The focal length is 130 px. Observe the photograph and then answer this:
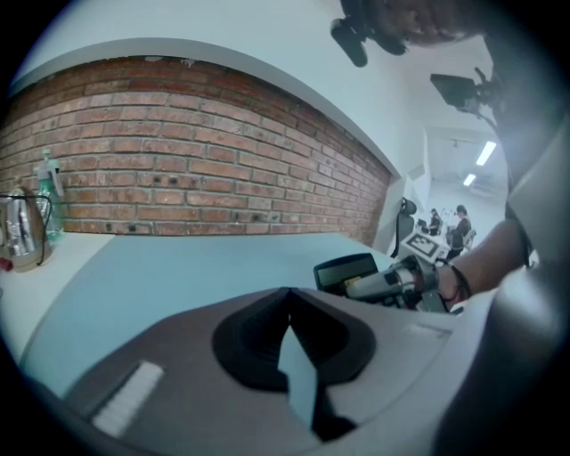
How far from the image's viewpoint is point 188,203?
16.78 inches

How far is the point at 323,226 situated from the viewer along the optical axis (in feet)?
2.834

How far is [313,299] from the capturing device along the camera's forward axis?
0.083 meters

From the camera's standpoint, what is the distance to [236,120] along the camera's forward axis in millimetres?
421

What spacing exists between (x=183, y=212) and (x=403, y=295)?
637 mm

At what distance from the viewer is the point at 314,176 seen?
705mm

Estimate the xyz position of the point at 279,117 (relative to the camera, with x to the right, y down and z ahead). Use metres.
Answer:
(-0.035, -0.473, 0.499)

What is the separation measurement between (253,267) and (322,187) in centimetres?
59.6

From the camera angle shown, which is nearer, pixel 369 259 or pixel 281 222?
pixel 369 259

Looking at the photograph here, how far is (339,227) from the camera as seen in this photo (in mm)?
972

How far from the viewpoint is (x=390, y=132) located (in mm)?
808

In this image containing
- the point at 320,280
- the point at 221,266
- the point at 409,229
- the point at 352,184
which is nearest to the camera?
the point at 320,280

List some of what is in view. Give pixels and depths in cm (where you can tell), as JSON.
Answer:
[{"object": "kettle", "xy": [20, 234]}, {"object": "brick wall", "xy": [196, 187], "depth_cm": 42.6}, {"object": "calculator", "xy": [343, 271], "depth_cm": 21.1}]

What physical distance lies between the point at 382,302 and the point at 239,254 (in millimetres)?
412

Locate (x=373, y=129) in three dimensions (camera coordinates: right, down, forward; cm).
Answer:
(54.8, -60.8, 66.5)

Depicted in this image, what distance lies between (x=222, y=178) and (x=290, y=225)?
40.4 cm

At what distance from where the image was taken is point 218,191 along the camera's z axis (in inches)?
18.69

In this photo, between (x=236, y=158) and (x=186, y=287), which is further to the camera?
(x=236, y=158)
